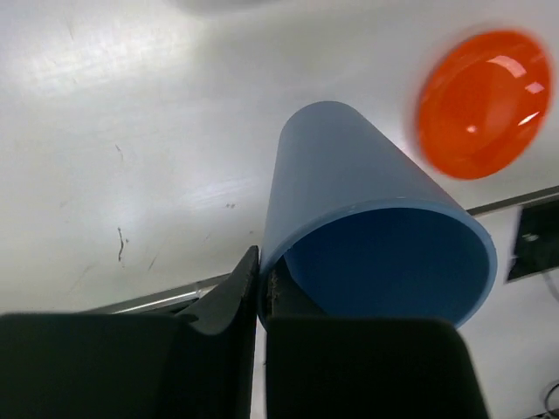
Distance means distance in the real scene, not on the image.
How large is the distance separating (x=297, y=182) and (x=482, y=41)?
12.09 inches

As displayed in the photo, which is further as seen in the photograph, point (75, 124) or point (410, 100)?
point (410, 100)

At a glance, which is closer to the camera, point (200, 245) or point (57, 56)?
point (57, 56)

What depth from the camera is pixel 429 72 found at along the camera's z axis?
0.344m

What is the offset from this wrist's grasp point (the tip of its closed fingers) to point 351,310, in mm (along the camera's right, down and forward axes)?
(40, 29, 12)

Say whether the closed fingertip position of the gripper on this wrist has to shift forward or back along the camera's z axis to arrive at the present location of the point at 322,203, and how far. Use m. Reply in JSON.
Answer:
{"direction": "back", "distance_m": 0.038}

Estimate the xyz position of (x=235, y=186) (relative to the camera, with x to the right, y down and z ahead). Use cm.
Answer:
(-4.6, -2.8, 36.0)

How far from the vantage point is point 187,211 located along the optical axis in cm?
36.3

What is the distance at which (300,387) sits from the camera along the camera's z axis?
3.0 centimetres

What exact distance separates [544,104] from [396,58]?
0.178 m

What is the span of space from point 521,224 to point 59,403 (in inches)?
21.00

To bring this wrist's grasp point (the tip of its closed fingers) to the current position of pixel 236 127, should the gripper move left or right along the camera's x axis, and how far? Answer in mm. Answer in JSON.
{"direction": "left", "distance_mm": 36}

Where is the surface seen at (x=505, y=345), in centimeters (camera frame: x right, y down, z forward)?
(37.0, 21.7, 55.5)

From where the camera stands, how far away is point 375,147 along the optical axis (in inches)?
6.01

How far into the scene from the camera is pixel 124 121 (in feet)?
1.031

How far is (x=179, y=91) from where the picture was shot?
1.022 feet

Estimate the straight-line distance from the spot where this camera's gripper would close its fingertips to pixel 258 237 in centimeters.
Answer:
24.2

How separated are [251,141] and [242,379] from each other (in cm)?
29.8

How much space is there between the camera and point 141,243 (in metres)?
0.369

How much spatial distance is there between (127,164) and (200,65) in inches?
4.64

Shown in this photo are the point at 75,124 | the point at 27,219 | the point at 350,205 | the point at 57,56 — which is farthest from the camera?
the point at 27,219

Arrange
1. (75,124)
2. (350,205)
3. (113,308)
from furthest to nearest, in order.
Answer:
(113,308) > (75,124) > (350,205)

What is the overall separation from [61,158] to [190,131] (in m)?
0.122

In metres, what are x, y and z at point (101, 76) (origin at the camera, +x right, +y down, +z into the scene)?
(-0.154, -0.118, 0.295)

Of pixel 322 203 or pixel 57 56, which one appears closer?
pixel 322 203

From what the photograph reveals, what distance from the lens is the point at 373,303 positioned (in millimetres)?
162

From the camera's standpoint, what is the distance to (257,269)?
0.379ft
